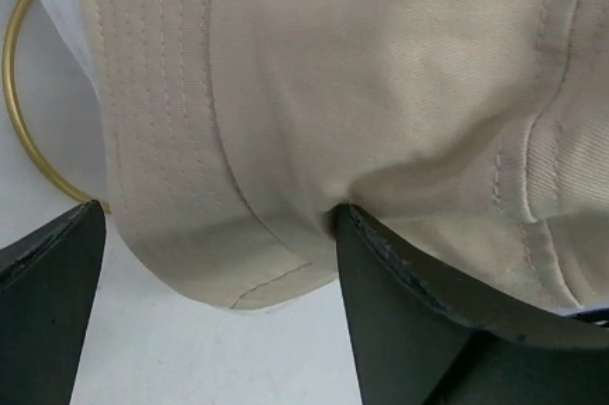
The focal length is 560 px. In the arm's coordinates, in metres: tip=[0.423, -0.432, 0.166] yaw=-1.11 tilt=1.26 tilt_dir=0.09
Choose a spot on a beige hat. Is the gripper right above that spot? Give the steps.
Beige hat: pixel (398, 17)
Spot straight below the gripper: (145, 218)
Offset right in the picture: about 0.000 m
Offset up in the picture: about 0.041 m
Picture right, in the arm's axes = (cos(yaw), sin(yaw)) = (cos(-1.11), sin(-1.11)) = (0.445, -0.896)
Picture up, in the arm's axes = (-sin(yaw), cos(yaw)) = (0.896, 0.445)
Move = offset right * picture right + offset up * picture up = 0.000 * (0.445, -0.896) + 0.041 * (0.896, 0.445) = (0.037, 0.018) m
Target = tip + move = (0.423, -0.432) + (0.037, 0.018) = (0.460, -0.414) m
Distance to move = sqrt(0.037^2 + 0.018^2) = 0.041 m
Lined up (within 0.02 m)? 0.041 >= 0.02, so no
